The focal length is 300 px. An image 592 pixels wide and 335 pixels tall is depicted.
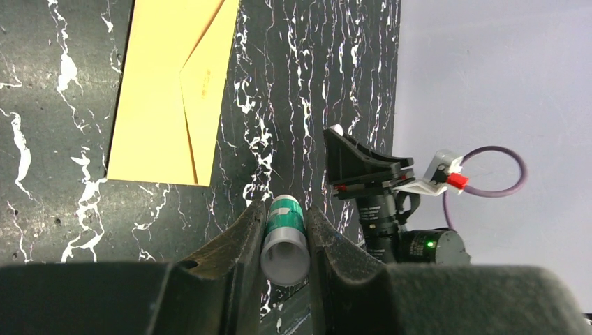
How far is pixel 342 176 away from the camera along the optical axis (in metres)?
0.413

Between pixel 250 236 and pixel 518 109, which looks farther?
pixel 518 109

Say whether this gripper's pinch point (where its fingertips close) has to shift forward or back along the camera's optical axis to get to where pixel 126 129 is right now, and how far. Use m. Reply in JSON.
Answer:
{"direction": "forward", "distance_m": 0.119}

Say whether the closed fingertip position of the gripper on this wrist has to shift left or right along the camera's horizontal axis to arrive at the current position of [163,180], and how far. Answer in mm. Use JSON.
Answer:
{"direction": "left", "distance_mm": 126}

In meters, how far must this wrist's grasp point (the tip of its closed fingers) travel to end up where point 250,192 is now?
0.263

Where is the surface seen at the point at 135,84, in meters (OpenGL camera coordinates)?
(-0.140, 0.077, -0.270)

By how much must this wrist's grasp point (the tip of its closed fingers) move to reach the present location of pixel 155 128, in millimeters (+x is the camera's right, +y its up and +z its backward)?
(-128, 58, -140)

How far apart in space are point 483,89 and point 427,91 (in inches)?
4.81

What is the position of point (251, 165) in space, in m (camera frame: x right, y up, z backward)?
(-0.052, 0.007, -0.402)

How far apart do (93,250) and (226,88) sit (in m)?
0.213

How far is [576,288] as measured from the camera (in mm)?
646

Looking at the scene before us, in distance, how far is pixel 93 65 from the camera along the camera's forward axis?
244 millimetres

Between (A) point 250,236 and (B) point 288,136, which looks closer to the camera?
(A) point 250,236

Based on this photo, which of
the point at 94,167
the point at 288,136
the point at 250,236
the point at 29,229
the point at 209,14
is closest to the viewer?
the point at 250,236

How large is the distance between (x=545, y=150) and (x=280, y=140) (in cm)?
59.2

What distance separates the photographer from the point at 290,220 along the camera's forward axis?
5.03 inches

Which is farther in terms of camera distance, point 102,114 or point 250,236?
point 102,114

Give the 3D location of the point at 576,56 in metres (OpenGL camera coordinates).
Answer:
(0.560, 0.222, -0.584)

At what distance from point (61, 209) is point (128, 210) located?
53 mm

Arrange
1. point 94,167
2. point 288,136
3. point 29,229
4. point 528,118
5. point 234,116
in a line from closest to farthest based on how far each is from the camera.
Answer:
point 29,229
point 94,167
point 234,116
point 288,136
point 528,118

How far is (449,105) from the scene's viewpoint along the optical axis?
2.413 feet

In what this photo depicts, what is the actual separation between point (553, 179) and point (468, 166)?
0.162m

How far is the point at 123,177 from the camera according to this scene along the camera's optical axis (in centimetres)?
27.3

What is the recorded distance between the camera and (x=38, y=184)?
0.226 metres

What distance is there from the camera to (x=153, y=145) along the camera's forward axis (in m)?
0.290

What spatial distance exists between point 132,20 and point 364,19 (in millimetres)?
469

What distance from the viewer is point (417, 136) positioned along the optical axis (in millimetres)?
795
